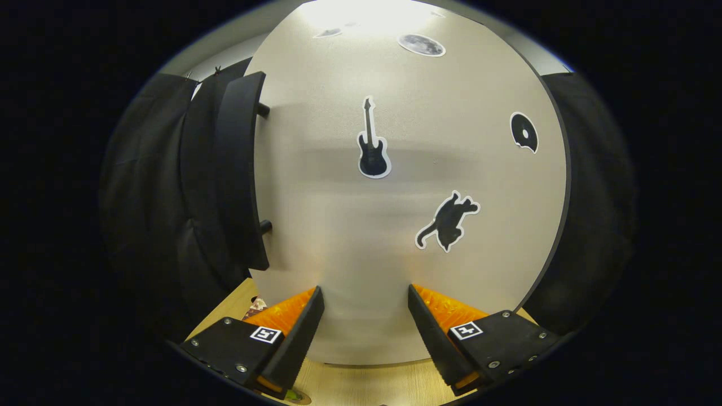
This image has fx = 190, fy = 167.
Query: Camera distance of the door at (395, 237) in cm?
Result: The camera is 13.0 centimetres from the door at (395, 237).
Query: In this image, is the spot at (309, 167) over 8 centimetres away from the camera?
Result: yes
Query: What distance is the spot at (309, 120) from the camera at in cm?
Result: Roughly 11.2 centimetres from the viewpoint.
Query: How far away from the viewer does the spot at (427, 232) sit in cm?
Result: Close to 12.9 centimetres.
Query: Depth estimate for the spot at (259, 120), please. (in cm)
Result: 11.2 centimetres, roughly.
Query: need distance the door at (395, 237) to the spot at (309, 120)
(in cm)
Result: Approximately 11.8 centimetres.
